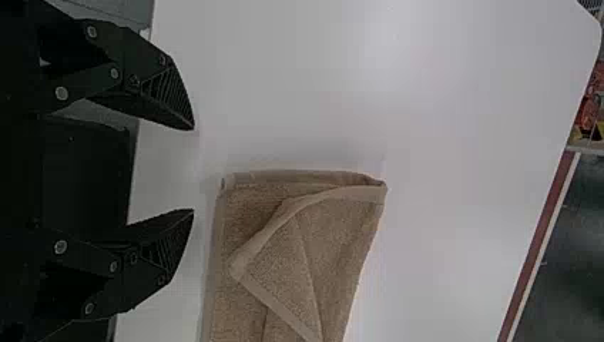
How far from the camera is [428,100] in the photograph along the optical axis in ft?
1.037

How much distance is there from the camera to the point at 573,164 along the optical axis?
95.65 inches

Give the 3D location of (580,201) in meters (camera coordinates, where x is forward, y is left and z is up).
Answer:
(2.679, -2.442, -0.281)

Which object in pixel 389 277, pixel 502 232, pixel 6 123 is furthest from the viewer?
pixel 502 232

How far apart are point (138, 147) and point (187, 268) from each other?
9.9 cm

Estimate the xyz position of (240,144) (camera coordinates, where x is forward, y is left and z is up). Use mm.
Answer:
(232, 47, 19)

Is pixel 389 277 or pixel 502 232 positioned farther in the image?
pixel 502 232

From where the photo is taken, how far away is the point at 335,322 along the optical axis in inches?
11.74

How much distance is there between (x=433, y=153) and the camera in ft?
1.115

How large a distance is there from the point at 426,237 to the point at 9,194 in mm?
375

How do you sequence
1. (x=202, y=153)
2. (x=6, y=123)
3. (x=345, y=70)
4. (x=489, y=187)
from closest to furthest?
1. (x=6, y=123)
2. (x=202, y=153)
3. (x=345, y=70)
4. (x=489, y=187)

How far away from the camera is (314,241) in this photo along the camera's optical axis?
268mm

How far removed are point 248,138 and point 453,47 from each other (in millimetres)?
236

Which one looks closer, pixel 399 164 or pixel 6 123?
pixel 6 123

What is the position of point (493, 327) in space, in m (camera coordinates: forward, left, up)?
(0.529, -0.332, -0.273)

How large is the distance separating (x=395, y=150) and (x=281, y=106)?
0.134 m

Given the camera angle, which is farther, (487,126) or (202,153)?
(487,126)

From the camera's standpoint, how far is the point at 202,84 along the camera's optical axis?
0.687ft

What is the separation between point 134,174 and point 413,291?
13.64 inches

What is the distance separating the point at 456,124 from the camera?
347mm

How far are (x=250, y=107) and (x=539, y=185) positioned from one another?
0.486 m

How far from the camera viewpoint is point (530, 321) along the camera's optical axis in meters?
2.801

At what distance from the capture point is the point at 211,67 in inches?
8.24
